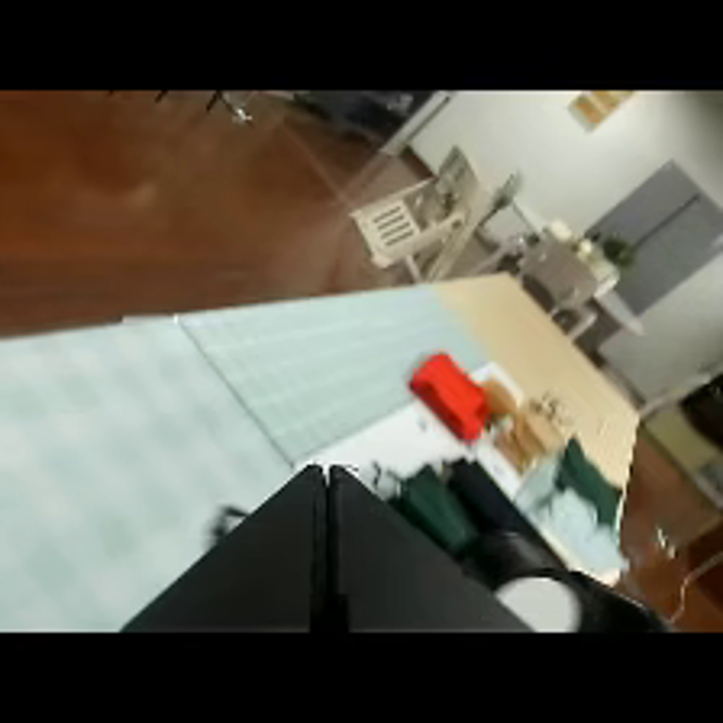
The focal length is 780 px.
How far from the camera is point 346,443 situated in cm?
115.7

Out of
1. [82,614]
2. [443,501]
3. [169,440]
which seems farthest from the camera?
[443,501]

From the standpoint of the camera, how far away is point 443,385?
154.4cm

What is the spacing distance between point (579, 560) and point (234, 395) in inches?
33.71

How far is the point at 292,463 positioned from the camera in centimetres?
100.4

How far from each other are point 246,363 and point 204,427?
0.680 ft

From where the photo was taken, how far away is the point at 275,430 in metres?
1.029

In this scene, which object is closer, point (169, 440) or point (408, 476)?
point (169, 440)

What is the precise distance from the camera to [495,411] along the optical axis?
168.5 centimetres

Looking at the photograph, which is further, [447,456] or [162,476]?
[447,456]

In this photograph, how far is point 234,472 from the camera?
88.9 cm

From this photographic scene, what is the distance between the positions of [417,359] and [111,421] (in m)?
0.921

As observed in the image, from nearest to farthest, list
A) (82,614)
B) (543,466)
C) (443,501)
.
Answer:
(82,614) → (443,501) → (543,466)

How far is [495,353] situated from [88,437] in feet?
4.903

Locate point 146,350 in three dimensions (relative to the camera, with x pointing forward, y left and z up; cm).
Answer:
(92.2, 22.6, 2.8)

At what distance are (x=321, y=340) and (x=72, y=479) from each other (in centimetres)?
67.8

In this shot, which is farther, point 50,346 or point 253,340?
point 253,340

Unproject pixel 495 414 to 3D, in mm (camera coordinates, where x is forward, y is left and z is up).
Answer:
(1683, -344, -88)

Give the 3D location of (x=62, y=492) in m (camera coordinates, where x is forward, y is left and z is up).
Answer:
(0.684, 0.242, -0.104)

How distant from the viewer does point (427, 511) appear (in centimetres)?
109.3

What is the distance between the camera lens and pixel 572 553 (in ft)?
4.958

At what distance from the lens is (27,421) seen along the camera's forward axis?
71.0cm

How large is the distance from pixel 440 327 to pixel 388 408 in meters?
0.575
